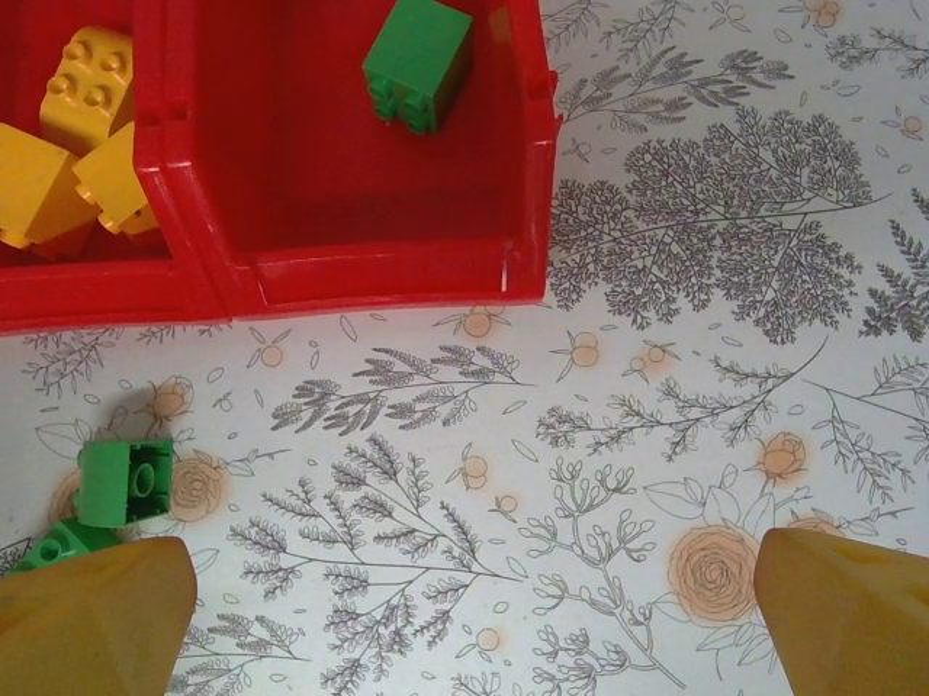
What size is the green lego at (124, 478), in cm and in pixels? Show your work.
Actual size ~ 3.0 cm
Edge pixels: (124, 442), (124, 525)
Size in pixels = 525 - 442 = 83 px
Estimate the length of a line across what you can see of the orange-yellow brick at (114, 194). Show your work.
Actual size ~ 3.5 cm
Edge pixels: (102, 145), (123, 231)
Size in pixels = sqrt((123 - 102)**2 + (231 - 145)**2) = 89 px
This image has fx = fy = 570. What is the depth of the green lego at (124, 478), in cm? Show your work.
Distance = focal length * actual size / size in pixels = 570 * 3.0 / 83 = 20.6 cm
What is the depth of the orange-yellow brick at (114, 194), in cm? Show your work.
Distance = focal length * actual size / size in pixels = 570 * 3.5 / 89 = 22.4 cm
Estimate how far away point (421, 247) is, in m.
0.203
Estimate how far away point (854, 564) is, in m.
0.076
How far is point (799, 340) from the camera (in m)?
0.242
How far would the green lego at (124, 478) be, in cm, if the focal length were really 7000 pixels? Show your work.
Distance = focal length * actual size / size in pixels = 7000 * 3.0 / 83 = 253.0 cm
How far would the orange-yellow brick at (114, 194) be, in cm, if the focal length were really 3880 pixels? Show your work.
Distance = focal length * actual size / size in pixels = 3880 * 3.5 / 89 = 152.6 cm
